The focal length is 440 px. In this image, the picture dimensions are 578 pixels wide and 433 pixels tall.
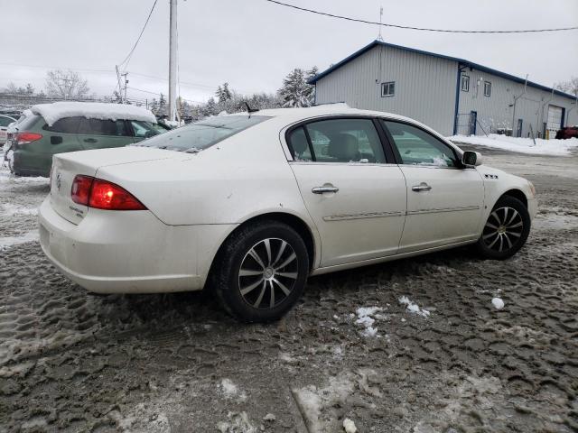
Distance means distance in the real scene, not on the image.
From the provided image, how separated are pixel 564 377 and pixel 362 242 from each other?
1474mm

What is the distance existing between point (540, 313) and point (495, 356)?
0.83m

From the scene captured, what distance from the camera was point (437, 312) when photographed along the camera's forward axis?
10.2 feet

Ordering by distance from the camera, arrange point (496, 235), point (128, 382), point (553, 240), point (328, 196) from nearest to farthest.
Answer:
point (128, 382)
point (328, 196)
point (496, 235)
point (553, 240)

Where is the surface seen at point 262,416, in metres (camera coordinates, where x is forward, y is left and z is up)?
(2.00, 0.12, -0.92)

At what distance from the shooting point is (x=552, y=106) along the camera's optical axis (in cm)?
3953

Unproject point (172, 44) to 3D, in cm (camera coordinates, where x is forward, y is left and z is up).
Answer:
(1756, 467, 693)

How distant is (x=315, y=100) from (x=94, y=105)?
29503 millimetres

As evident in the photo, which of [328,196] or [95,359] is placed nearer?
[95,359]

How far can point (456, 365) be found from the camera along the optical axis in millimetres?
2424

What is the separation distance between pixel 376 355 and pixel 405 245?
1.26 m

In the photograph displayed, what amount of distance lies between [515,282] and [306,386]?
2.37 m

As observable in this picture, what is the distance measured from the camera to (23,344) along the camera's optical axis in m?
2.54

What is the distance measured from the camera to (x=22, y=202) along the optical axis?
6.88m

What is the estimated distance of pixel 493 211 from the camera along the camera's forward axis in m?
4.22

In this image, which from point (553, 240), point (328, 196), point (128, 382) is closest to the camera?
point (128, 382)

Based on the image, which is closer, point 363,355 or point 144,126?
point 363,355

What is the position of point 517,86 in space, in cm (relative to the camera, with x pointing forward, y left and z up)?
(3397, -1783, 1016)

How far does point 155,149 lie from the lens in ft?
10.2

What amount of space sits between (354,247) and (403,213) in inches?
20.4

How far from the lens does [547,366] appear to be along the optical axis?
7.93 ft

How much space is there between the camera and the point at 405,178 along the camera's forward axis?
3451 mm
